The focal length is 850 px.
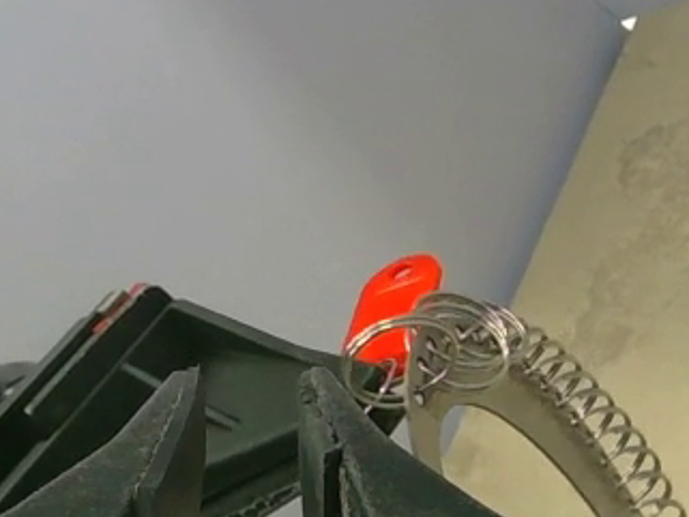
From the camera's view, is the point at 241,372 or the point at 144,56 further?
the point at 144,56

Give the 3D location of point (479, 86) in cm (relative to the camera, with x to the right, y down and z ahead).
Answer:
(14.9, -19.1, 97.5)

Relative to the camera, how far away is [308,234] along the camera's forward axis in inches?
34.64

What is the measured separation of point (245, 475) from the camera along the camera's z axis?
0.605 ft

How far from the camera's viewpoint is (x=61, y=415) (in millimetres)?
214

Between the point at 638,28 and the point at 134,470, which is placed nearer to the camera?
the point at 134,470

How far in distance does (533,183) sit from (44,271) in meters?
0.563

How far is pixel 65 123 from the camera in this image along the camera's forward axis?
30.11 inches

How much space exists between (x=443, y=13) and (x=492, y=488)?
0.507m

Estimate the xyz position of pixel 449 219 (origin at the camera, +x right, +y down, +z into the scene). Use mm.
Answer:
(114, -42, 958)

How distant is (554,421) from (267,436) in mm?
69

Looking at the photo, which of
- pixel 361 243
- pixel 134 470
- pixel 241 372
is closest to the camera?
pixel 134 470

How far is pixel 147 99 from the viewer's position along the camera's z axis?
0.800 metres

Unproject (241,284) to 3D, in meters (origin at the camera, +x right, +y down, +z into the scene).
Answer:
(-0.105, 0.026, 0.847)

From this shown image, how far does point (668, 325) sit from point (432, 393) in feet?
2.103

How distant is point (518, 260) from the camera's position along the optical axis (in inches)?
39.35

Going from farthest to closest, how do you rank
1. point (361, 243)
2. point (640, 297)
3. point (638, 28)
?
point (638, 28), point (361, 243), point (640, 297)

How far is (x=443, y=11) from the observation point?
951 millimetres

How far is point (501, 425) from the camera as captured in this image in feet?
2.879

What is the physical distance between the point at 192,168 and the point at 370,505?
762 mm

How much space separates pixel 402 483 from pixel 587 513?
2.290 ft

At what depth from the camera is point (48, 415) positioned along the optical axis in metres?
0.213

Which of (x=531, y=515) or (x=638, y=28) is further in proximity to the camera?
(x=638, y=28)
